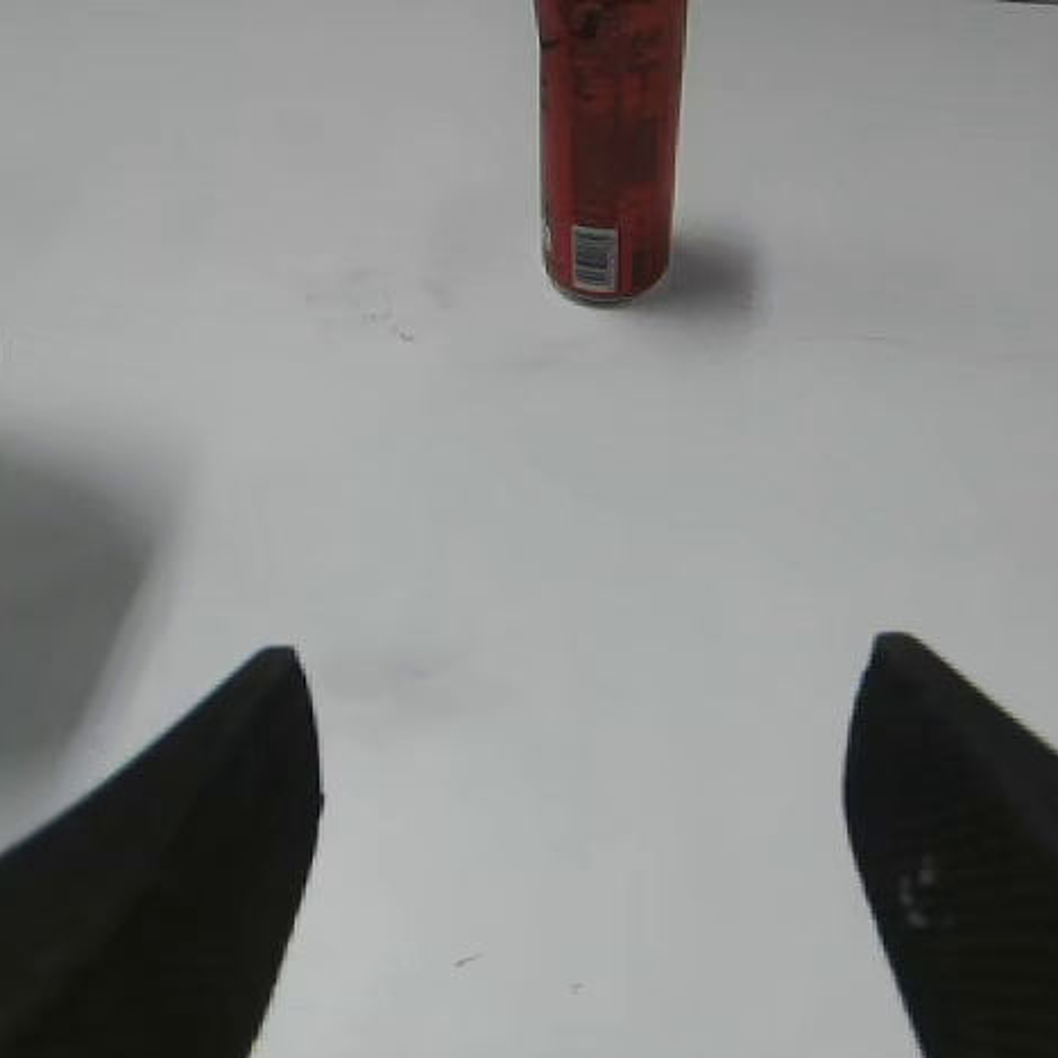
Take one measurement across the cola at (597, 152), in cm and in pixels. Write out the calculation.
True size: about 5.2 cm
Endpoints: (540, 152), (676, 152)
Size in pixels = 676 - 540 = 136 px
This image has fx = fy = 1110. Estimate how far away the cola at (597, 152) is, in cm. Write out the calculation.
Depth = focal length * true size / size in pixels = 1110 * 5.2 / 136 = 42.4 cm
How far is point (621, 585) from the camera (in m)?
0.386
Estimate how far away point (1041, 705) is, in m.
0.358
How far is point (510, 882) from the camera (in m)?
0.325
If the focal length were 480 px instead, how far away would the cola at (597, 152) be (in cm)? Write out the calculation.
Depth = focal length * true size / size in pixels = 480 * 5.2 / 136 = 18.4 cm
